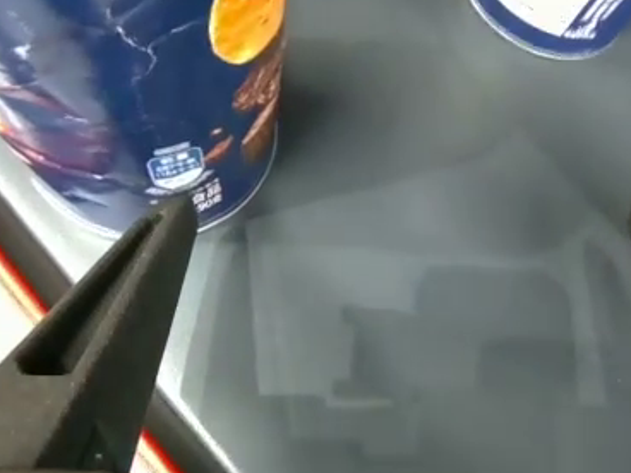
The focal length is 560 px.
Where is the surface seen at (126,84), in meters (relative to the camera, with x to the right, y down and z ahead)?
(-0.028, -0.023, 0.087)

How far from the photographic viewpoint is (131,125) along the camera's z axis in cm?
9.8

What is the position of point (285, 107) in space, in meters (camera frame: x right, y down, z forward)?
(-0.008, -0.038, 0.166)

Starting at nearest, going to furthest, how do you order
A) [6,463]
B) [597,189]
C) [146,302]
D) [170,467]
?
[6,463] → [146,302] → [170,467] → [597,189]

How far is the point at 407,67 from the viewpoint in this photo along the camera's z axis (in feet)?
0.577

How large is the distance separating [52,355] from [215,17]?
54 mm

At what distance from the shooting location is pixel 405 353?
0.149m

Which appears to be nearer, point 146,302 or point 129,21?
point 129,21

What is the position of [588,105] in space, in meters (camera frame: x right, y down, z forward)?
(0.093, -0.045, 0.184)

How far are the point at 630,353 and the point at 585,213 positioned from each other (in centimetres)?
4.4

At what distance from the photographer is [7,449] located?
2.73 inches

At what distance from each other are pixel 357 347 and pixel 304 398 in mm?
19

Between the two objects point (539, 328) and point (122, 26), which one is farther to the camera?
point (539, 328)

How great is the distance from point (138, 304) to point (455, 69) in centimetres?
12.9

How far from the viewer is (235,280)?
0.148m

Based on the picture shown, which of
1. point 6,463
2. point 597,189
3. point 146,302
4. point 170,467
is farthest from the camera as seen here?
point 597,189

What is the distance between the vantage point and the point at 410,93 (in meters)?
0.173

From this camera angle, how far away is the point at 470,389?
5.85 inches

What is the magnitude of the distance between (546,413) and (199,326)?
96 millimetres

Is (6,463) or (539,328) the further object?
(539,328)

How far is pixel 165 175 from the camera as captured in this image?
117 millimetres

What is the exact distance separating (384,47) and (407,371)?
10.0 centimetres

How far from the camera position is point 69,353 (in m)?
0.087
